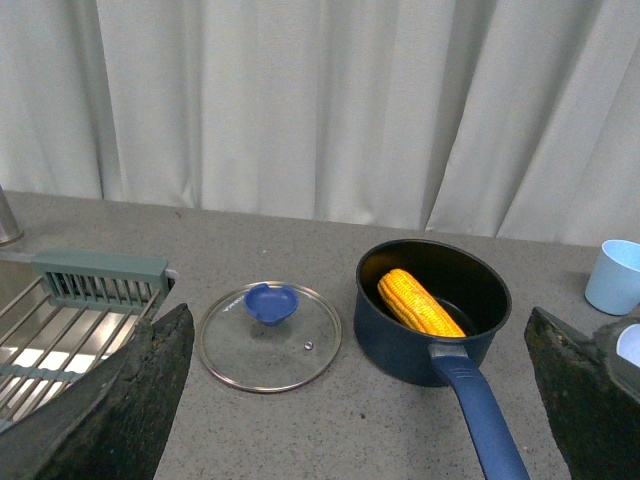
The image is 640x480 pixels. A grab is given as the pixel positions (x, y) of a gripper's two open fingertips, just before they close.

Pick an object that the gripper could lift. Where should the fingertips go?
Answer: [[235, 322], [306, 320]]

